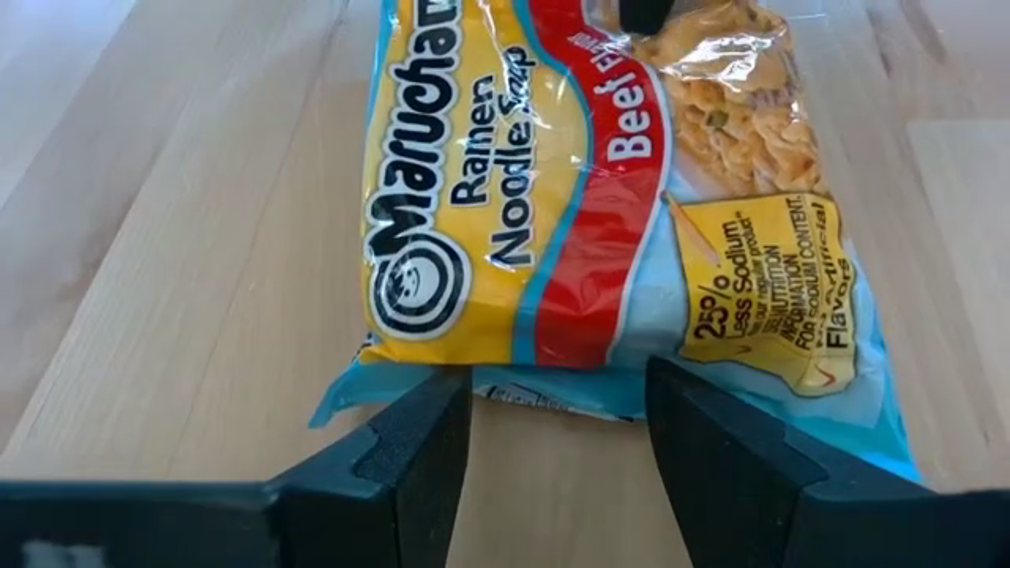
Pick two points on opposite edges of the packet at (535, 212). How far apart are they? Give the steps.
Real span: about 9.9 cm
Endpoints: (365, 197), (848, 241)
Span in the image = sqrt((848 - 365)^2 + (241 - 197)^2) = 485 px
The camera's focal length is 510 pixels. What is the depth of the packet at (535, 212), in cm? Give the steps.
Distance from the camera = focal length * real span / span in the image = 510 * 9.9 / 485 = 10.4 cm
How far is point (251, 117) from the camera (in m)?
0.183
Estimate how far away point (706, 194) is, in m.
0.103
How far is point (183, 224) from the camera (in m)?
0.163
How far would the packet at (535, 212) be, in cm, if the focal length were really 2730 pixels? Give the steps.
Distance from the camera = focal length * real span / span in the image = 2730 * 9.9 / 485 = 55.7 cm
